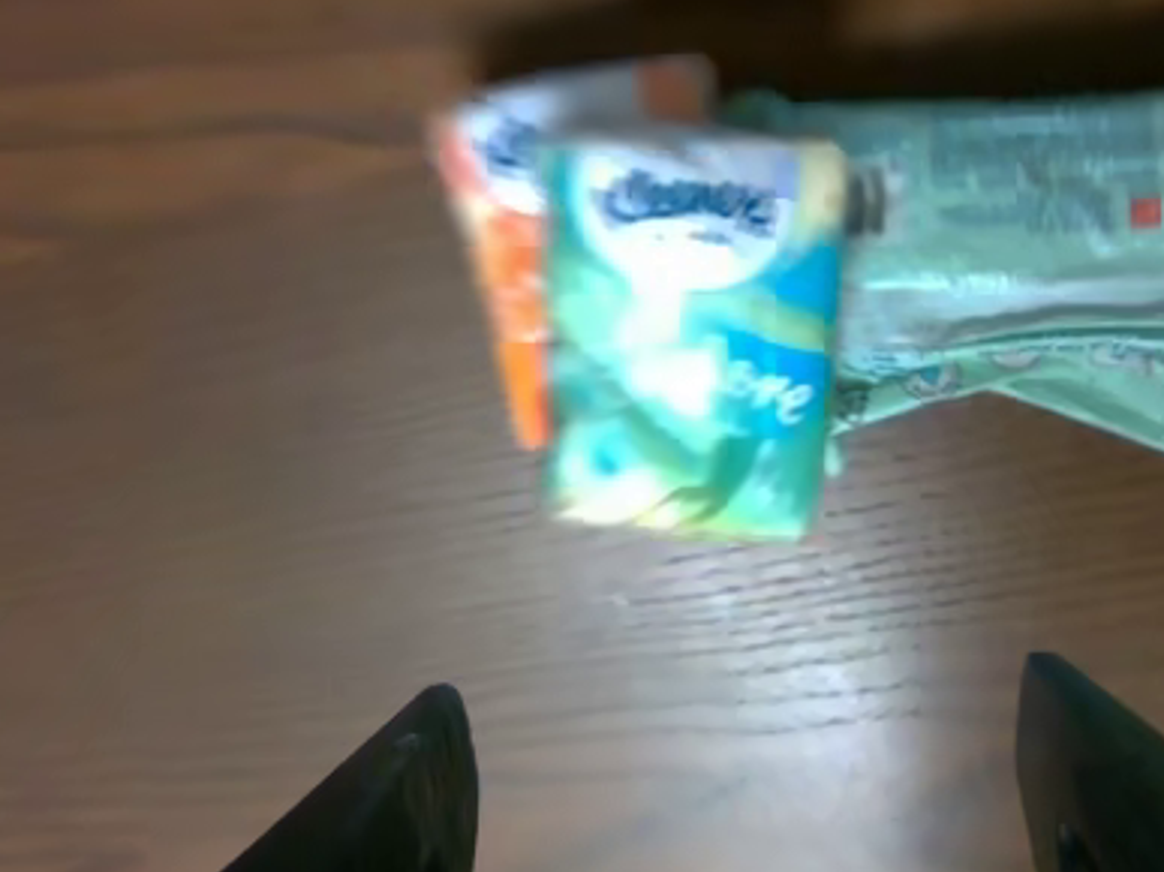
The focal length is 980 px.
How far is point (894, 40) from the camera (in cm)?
20.1
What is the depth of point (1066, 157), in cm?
18.0
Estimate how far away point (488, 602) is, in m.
0.255
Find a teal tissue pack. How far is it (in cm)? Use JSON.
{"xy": [681, 329], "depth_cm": 16.8}
